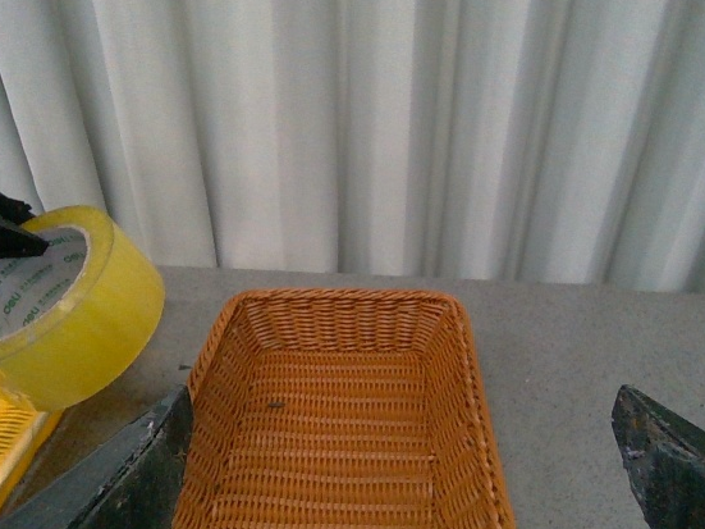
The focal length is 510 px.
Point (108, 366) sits 26 cm from the camera.
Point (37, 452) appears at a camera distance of 43 cm.
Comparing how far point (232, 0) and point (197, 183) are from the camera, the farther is point (197, 183).
